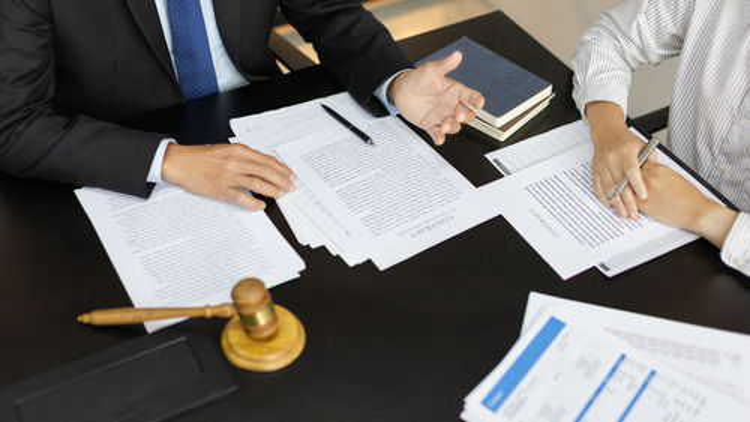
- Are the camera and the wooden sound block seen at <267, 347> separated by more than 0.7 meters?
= yes
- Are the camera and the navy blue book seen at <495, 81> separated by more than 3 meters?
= no
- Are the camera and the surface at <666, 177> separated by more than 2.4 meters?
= no
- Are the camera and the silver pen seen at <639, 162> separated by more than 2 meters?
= no
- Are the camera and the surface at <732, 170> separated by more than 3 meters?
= no
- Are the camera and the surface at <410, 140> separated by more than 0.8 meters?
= yes
